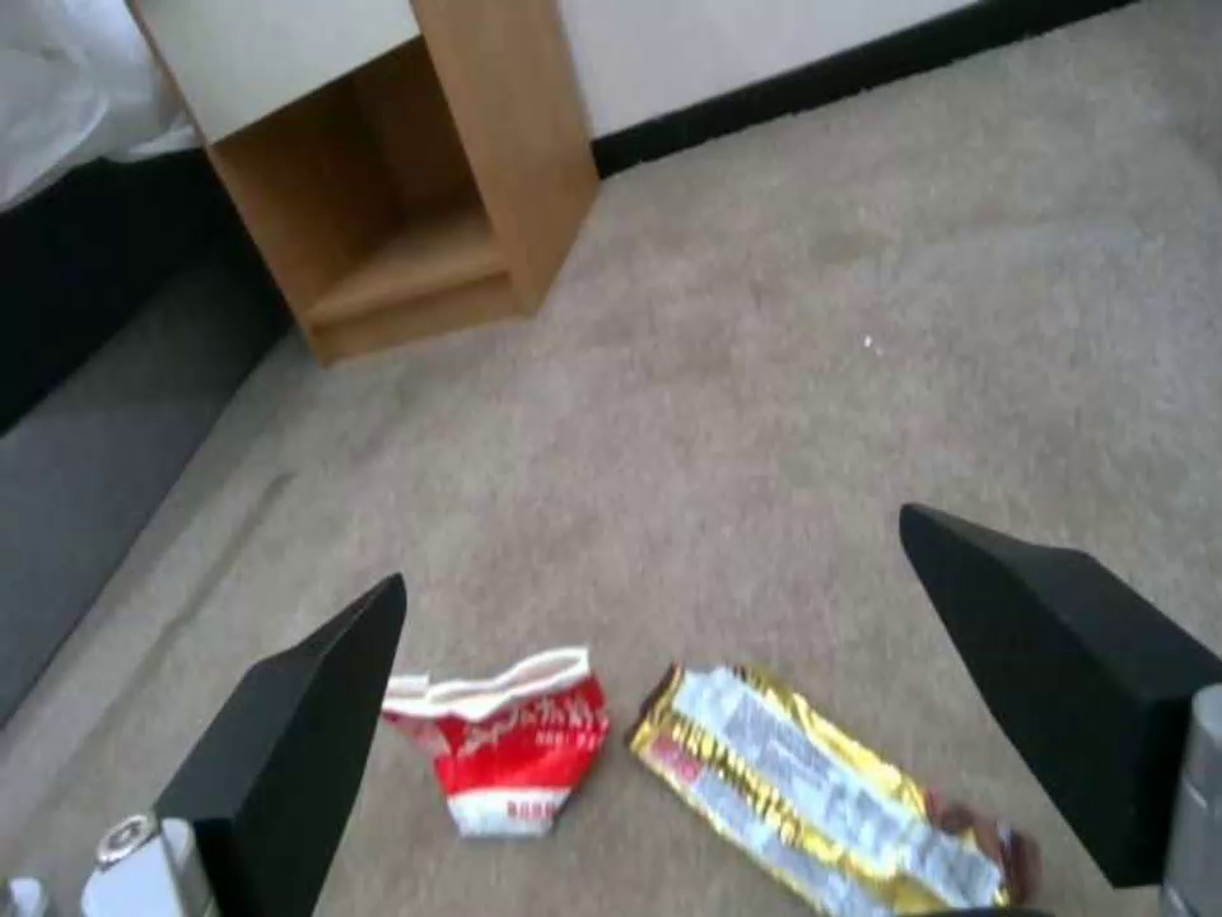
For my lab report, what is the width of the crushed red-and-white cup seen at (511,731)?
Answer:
8.5cm
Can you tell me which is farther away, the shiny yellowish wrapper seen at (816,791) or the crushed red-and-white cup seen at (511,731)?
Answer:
The crushed red-and-white cup
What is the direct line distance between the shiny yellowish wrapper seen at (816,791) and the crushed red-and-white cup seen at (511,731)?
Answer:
17.7cm
